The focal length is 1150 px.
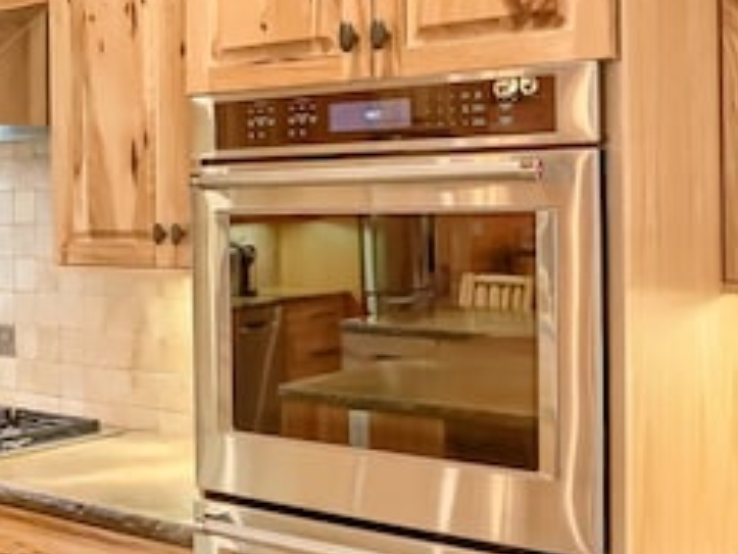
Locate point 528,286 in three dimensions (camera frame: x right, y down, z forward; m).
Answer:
(0.23, 0.01, 1.67)

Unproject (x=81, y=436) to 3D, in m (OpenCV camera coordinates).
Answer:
(-0.72, 0.40, 2.91)

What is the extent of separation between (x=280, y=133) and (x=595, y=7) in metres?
0.59

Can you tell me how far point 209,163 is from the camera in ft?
6.64

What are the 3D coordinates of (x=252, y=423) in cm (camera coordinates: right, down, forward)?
(-20, 25, 199)

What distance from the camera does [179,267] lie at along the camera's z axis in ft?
7.99

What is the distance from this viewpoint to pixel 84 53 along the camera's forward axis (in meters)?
2.57

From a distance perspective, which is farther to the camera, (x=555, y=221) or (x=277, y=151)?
(x=277, y=151)

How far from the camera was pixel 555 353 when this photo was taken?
64.7 inches

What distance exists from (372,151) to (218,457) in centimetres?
62

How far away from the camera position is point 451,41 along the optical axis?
68.1 inches

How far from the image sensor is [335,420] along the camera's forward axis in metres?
1.90

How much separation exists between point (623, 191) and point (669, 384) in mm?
314

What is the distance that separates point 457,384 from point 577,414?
8.3 inches

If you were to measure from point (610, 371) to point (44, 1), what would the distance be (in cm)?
171

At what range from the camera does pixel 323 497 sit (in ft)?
6.24

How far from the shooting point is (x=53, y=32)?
8.61ft

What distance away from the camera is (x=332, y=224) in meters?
1.85

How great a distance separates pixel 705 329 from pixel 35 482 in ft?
4.59
